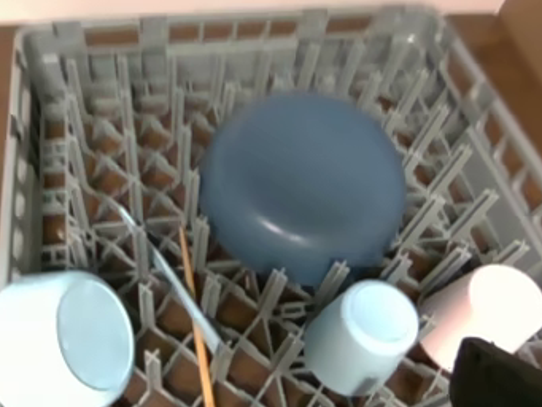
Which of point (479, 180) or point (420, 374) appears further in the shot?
point (479, 180)

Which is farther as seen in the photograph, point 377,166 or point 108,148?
point 108,148

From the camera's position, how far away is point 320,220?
44.7cm

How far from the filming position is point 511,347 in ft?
1.380

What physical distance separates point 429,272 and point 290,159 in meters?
0.187

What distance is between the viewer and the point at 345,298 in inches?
15.70

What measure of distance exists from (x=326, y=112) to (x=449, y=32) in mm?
225

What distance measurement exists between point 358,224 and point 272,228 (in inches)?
2.85

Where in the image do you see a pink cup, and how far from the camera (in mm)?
(487, 313), 415 mm

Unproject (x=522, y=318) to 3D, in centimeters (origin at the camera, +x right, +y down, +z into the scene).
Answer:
(18.3, 8.5, 41.5)

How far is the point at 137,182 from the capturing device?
1.651 feet

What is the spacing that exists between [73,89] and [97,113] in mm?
38

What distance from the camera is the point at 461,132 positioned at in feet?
2.002

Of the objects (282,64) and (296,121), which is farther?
(282,64)

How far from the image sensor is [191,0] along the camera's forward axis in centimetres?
68.9

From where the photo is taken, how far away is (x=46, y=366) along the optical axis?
0.316 metres

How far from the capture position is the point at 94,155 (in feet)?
1.778

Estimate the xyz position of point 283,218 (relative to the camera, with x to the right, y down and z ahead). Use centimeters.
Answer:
(0.9, 1.2, 44.3)
